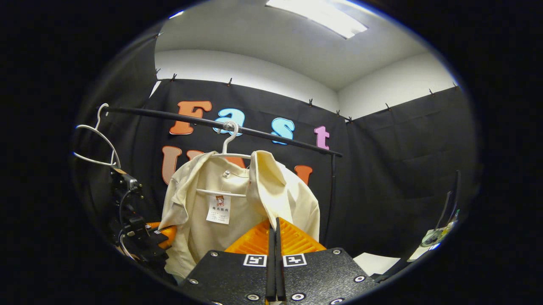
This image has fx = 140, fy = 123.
### Would you say the point at x=188, y=112 or the rail at x=263, y=135 is farther from the camera?
point at x=188, y=112

